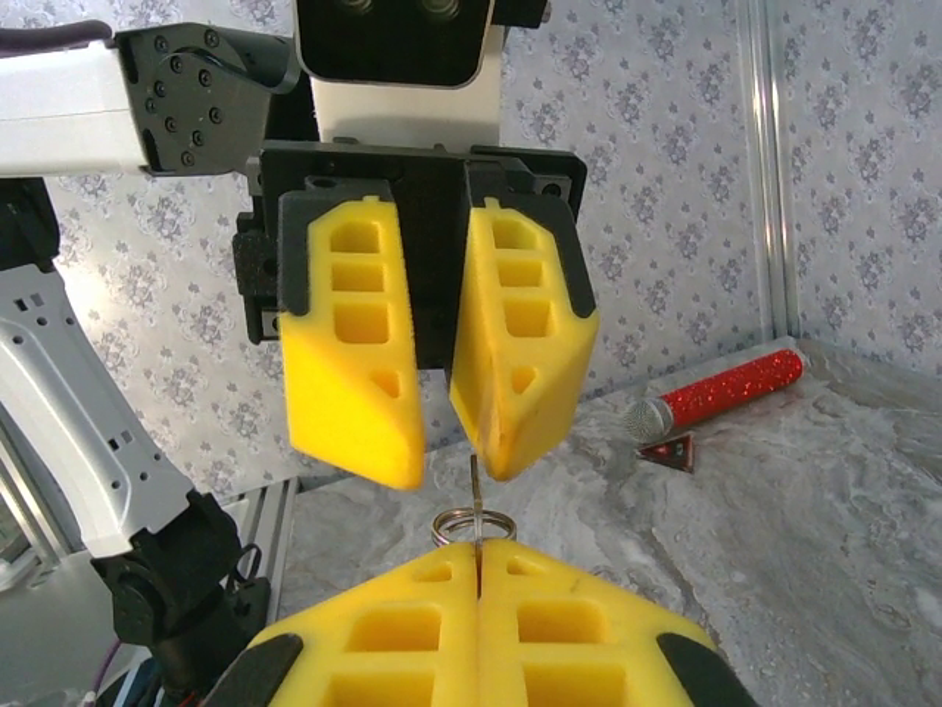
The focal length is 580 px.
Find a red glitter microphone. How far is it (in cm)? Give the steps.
Position in the image: (652, 419)
Opposite edges: (708, 377), (720, 412)
Size in the image = √((720 − 708)² + (412 − 377)²) = 37 px
Physical size ≈ 4.1 cm
Depth = focal length × physical size / size in the image = 580 × 4.1 / 37 = 64.3 cm
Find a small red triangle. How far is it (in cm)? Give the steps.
Position in the image: (674, 452)
Opposite edges: (638, 452), (692, 452)
Size in the image = 692 − 638 = 54 px
Physical size ≈ 5.4 cm
Depth = focal length × physical size / size in the image = 580 × 5.4 / 54 = 58.0 cm
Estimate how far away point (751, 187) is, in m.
0.798
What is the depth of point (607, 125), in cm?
73.6
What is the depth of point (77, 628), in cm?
56.4
